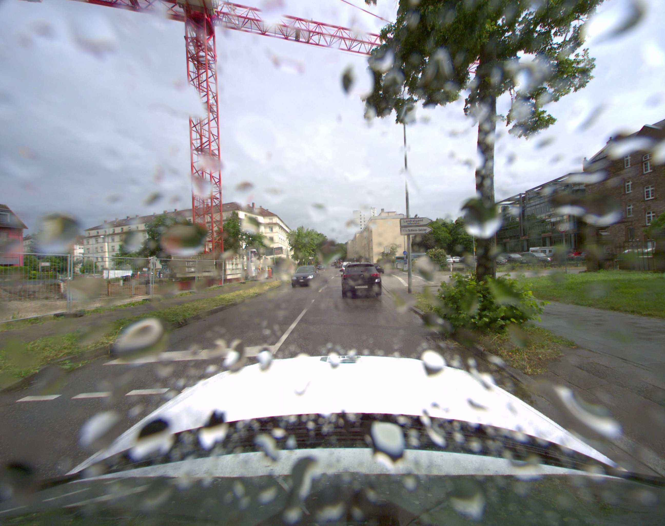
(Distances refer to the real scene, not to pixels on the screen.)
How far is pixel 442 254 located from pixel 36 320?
108 ft

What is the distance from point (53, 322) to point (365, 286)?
9.87m

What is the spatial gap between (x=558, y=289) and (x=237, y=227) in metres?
32.9

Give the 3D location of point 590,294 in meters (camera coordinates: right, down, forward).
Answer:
(7.57, 0.97, 7.42)

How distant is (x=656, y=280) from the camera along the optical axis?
8.84 m

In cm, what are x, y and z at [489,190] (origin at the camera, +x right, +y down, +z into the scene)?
(306, -140, 500)

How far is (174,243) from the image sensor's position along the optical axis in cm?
3725

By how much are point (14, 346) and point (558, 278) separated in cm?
1769

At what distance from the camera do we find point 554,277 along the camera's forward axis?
39.8ft

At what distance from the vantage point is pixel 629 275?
11.0 m

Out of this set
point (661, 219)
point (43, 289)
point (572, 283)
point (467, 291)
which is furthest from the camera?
point (43, 289)

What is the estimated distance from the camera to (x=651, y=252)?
1225 centimetres

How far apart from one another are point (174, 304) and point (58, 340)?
17.1 feet

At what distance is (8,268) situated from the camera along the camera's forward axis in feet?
109

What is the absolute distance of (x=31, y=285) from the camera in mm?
35421

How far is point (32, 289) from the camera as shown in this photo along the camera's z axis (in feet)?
117

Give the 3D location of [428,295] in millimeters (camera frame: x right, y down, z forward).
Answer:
(3544, 1313, 9672)

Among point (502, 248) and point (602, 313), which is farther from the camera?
point (502, 248)

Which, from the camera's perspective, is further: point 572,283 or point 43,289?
point 43,289

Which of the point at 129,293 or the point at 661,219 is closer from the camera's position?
the point at 661,219

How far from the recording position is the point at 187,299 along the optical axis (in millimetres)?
11924

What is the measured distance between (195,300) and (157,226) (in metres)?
33.2

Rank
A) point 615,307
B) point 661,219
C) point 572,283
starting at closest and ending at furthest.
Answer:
point 615,307
point 572,283
point 661,219
